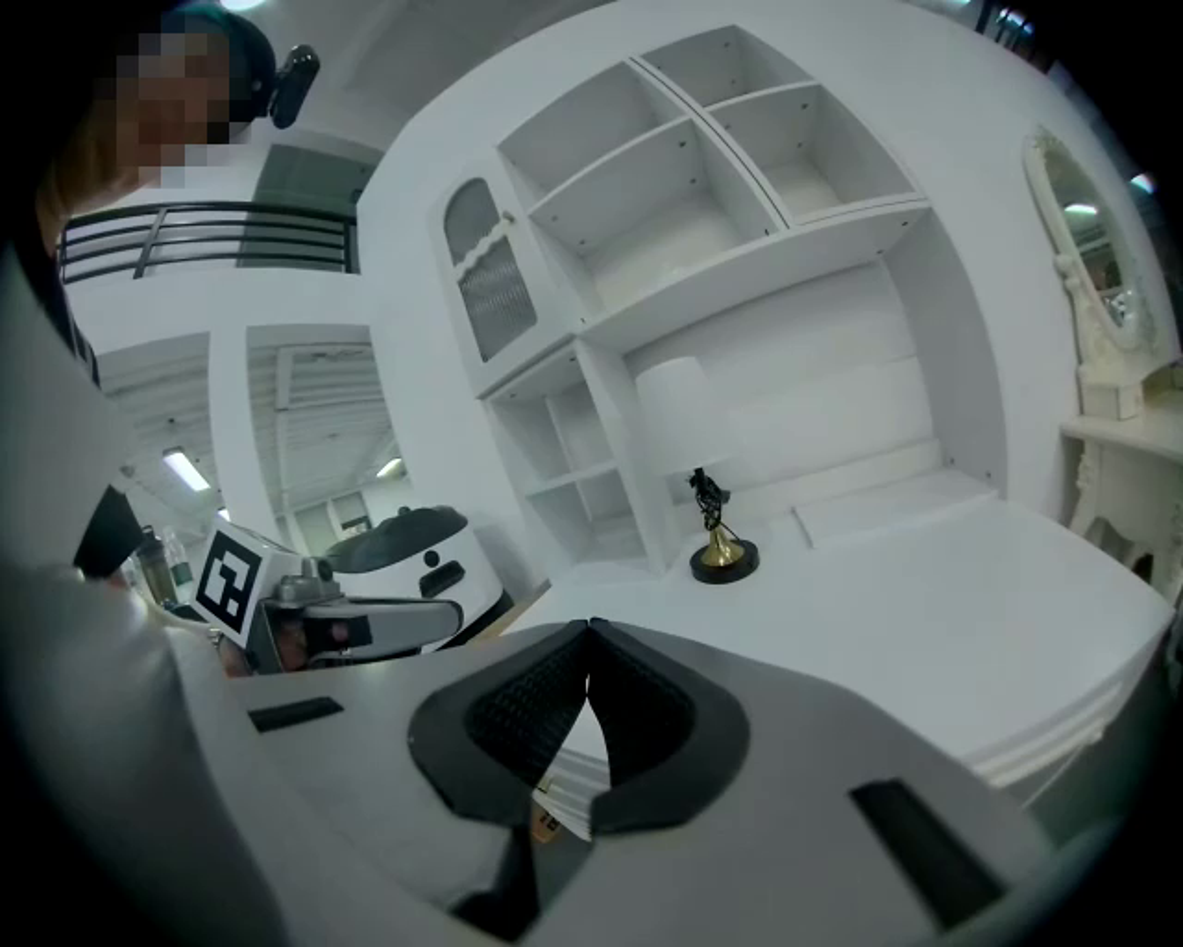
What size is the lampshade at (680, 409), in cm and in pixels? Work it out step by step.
True size ≈ 17.3 cm
Edge pixels: (667, 361), (697, 466)
Size in pixels = sqrt((697 - 667)^2 + (466 - 361)^2) = 109 px
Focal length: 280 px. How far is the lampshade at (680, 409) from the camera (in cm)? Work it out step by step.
Distance from the camera = focal length * true size / size in pixels = 280 * 17.3 / 109 = 44.4 cm
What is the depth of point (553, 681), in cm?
8.2
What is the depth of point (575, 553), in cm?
76.2
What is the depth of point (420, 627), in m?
0.15
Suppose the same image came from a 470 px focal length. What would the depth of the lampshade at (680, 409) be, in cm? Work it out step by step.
Distance from the camera = focal length * true size / size in pixels = 470 * 17.3 / 109 = 74.6 cm
